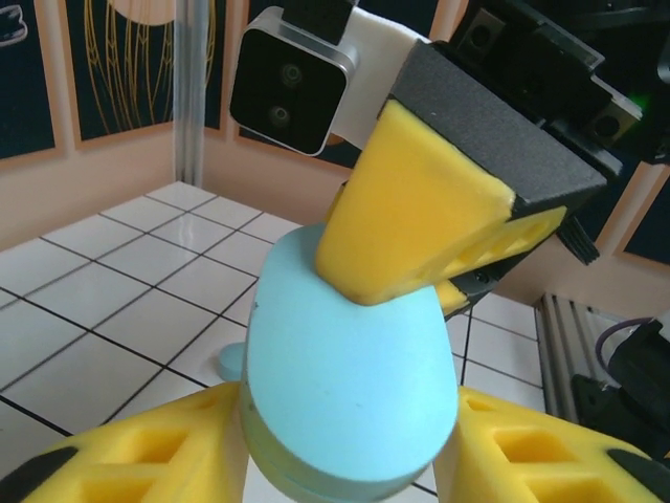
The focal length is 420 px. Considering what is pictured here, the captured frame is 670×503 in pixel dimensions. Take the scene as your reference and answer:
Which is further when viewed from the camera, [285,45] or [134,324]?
[134,324]

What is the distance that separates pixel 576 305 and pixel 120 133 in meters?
0.82

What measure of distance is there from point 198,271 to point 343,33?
48.4 cm

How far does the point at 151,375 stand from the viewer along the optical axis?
1.366 feet

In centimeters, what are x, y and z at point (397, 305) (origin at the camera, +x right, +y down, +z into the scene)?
(1.3, 1.1, 8.6)

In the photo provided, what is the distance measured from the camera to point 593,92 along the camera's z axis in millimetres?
116

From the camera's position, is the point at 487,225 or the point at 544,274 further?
the point at 544,274

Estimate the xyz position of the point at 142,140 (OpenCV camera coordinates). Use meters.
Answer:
(-0.338, -0.201, 0.733)

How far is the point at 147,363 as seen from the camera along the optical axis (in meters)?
0.43

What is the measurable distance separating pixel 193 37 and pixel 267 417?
82.0 cm

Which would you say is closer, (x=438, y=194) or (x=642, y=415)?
(x=438, y=194)

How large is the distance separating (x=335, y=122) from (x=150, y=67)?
2.178 ft

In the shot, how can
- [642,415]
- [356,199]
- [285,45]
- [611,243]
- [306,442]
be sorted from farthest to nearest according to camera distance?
1. [611,243]
2. [642,415]
3. [285,45]
4. [356,199]
5. [306,442]

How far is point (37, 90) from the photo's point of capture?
0.53 meters

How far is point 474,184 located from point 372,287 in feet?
0.09

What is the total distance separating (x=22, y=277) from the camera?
501 millimetres

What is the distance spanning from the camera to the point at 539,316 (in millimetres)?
654

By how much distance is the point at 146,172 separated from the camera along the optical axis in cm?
76.6

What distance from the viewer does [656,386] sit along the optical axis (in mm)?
370

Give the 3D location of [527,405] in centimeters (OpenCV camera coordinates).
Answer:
(22.7, 17.7, 48.1)

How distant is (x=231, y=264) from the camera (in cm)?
61.3

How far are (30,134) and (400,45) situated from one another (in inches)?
22.80

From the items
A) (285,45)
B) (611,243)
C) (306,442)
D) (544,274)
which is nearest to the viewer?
(306,442)
